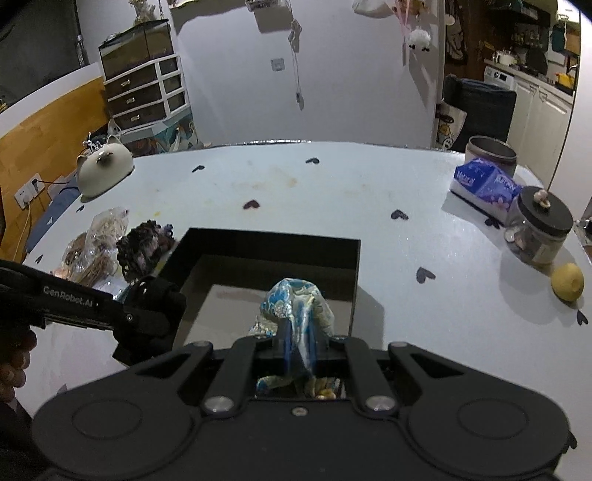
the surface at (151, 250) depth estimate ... 13 in
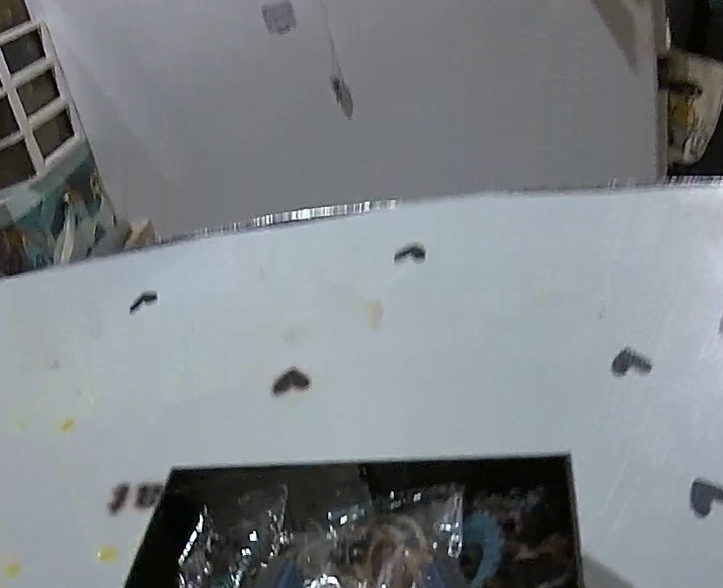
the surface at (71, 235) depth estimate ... 48 in
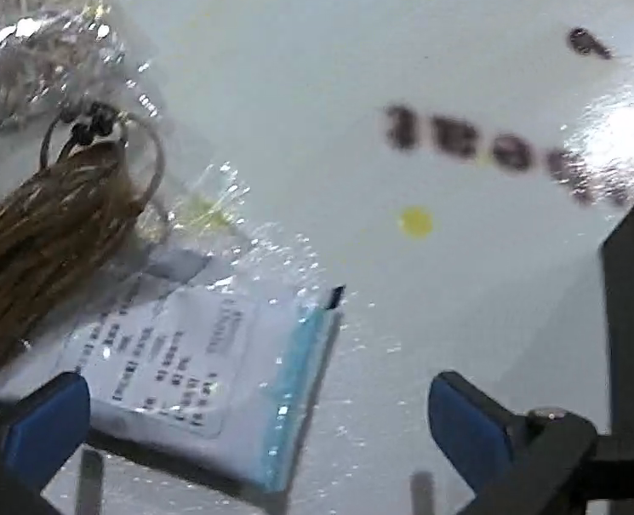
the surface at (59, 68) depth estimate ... 8 in
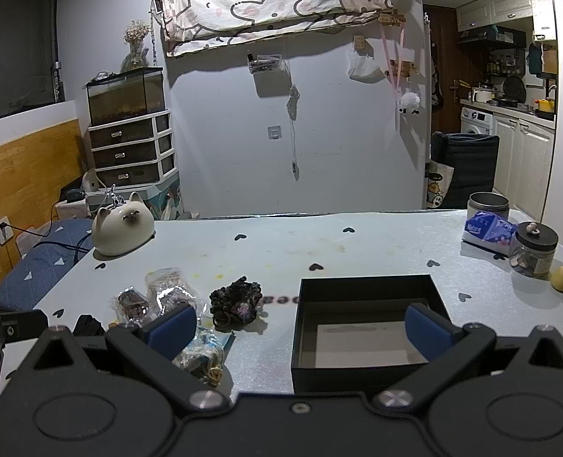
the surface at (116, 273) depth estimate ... 26 in
